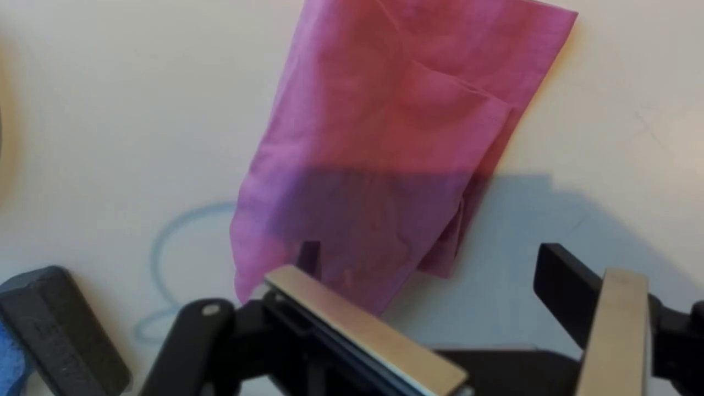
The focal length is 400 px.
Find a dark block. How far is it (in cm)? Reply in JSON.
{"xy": [66, 330], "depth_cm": 32.0}
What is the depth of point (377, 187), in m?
0.262
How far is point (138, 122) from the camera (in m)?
0.276
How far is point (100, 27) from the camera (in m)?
0.254
